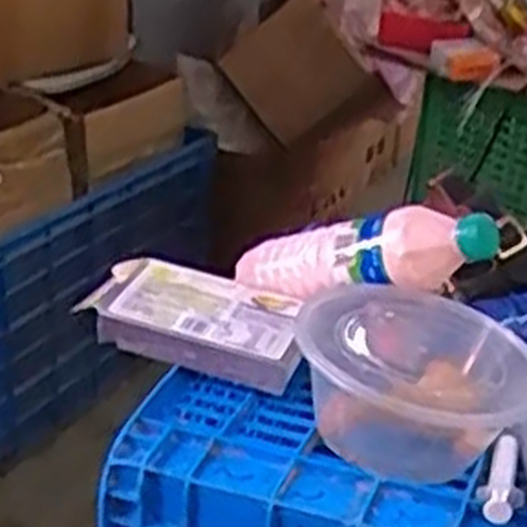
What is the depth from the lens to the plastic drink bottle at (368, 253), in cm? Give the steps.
Edge pixels: (237, 262), (500, 245)
Physical span across the line of sight ≈ 20.1 cm
Span in the image = sqrt((500 - 237)^2 + (262 - 245)^2) = 264 px
Focal length ≈ 1100 px
Depth = focal length * physical span / span in the image = 1100 * 20.1 / 264 = 83.8 cm
